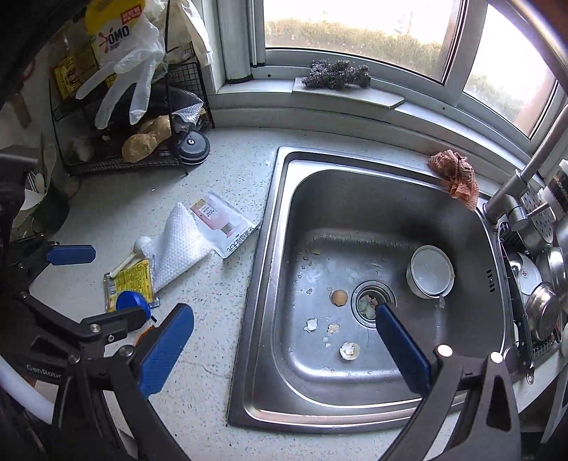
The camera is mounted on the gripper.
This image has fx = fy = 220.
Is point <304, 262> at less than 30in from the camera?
yes
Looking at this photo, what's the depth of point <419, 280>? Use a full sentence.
Along the camera's viewing axis, point <419, 280> is 15.1in out.
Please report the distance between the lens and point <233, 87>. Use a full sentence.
Seen from the camera, point <233, 87> lies at a depth of 13.5in.
